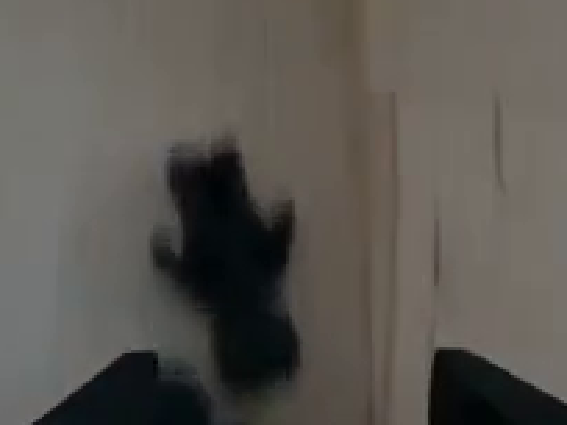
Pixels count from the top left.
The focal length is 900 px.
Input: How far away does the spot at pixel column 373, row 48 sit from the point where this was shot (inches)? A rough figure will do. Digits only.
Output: 6
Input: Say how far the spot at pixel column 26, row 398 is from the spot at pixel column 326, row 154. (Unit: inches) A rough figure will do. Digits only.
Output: 2
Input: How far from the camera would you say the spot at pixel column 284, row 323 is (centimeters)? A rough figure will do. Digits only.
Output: 13
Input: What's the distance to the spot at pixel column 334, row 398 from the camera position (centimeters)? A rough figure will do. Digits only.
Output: 13
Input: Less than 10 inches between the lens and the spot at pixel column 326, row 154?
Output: yes
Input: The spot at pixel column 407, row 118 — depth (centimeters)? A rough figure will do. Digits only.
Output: 14
